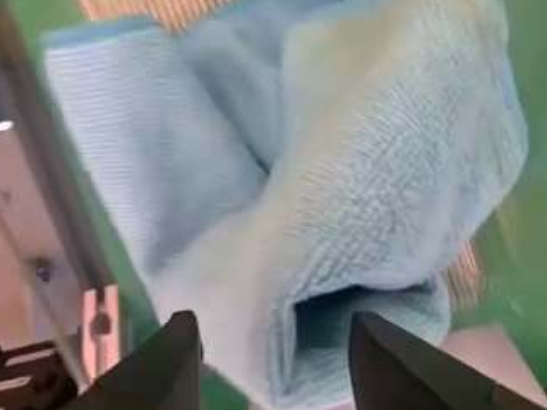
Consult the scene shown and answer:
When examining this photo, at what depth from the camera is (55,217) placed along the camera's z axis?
0.264 meters

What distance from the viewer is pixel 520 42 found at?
234 millimetres

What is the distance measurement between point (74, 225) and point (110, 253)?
0.072 ft

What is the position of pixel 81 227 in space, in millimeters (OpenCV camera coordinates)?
(-94, 11, 264)

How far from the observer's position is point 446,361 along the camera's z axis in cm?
7.9

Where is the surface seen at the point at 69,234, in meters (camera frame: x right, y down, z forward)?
(-0.101, 0.014, 0.265)

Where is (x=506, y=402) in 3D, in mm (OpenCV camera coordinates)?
(28, 24, 67)

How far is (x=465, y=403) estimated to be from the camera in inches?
2.67

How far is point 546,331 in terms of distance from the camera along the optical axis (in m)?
0.265

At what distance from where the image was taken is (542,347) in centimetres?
26.7

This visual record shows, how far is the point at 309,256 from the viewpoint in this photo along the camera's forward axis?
0.147 m

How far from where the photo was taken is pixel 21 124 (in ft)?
0.827

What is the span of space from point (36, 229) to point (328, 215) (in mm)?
177

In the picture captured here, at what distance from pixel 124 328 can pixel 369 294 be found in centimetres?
15.8

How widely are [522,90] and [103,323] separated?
0.218 m

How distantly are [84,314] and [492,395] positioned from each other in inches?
9.47

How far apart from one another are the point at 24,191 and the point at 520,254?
0.763 ft

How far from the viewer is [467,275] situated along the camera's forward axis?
26.0 centimetres
